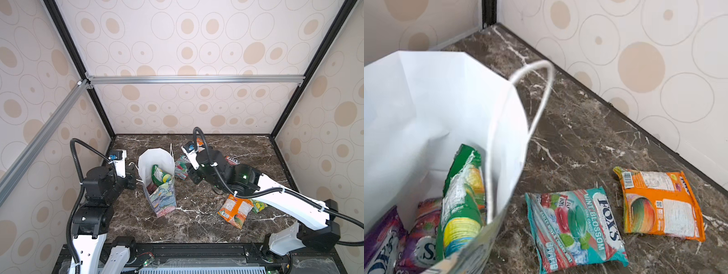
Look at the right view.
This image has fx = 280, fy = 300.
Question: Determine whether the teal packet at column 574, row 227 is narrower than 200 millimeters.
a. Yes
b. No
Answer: a. Yes

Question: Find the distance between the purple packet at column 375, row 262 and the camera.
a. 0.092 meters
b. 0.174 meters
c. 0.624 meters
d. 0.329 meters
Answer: d. 0.329 meters

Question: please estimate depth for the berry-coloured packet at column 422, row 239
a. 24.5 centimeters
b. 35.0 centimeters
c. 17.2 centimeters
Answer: b. 35.0 centimeters

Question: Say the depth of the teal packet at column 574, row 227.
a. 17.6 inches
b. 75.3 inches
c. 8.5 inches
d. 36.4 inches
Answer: a. 17.6 inches

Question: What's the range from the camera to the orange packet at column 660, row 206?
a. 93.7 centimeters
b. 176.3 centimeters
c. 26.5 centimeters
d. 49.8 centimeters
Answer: d. 49.8 centimeters

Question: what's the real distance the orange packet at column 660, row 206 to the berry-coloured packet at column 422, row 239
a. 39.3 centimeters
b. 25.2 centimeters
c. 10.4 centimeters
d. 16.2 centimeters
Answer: a. 39.3 centimeters

